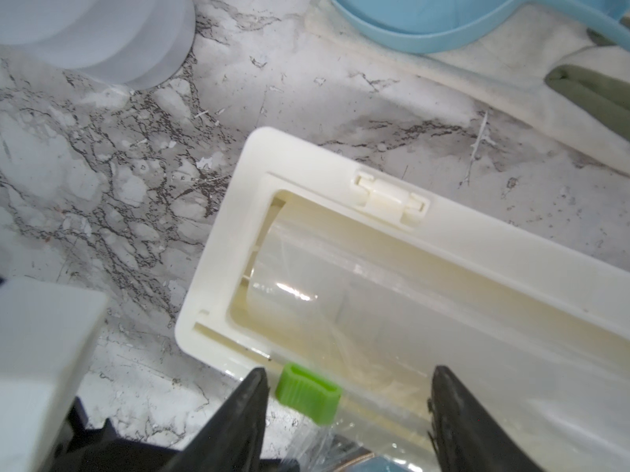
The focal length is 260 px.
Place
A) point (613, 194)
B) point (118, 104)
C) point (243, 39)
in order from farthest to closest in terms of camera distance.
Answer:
point (118, 104)
point (243, 39)
point (613, 194)

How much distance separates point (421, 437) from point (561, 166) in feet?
0.546

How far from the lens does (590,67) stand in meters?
0.138

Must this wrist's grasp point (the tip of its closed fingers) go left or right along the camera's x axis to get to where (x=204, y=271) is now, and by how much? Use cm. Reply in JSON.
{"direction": "left", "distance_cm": 5.4}

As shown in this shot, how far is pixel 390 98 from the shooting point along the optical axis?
17.3cm

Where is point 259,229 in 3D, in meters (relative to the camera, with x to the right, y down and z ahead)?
(-0.021, -0.003, 0.108)

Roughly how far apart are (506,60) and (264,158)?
0.164 meters

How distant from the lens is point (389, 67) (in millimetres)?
174

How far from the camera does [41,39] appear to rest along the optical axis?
5.80 inches

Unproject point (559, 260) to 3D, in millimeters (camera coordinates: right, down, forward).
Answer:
(86, 8, 84)

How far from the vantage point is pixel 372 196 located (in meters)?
0.094

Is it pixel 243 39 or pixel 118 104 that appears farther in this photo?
pixel 118 104

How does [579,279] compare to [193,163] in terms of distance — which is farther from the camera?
[193,163]

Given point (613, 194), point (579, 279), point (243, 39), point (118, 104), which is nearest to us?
point (579, 279)

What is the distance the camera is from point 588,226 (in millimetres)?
144

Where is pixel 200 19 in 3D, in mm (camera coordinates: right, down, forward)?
(-84, -152, 207)

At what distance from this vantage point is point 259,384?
9.1 cm

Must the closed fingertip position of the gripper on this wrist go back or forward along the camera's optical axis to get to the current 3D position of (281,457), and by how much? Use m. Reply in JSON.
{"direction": "forward", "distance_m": 0.084}

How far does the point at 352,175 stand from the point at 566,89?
0.154 m

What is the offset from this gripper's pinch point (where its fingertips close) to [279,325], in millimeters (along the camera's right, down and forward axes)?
(-24, -17, 12)

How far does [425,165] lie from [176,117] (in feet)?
0.599

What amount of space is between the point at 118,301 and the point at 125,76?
14.6cm

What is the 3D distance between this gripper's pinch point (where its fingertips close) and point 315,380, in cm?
1.0

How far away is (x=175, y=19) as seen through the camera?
18.3 cm

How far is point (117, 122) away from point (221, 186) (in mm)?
99

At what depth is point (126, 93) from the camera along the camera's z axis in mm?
218

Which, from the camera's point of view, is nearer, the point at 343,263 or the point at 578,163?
the point at 343,263
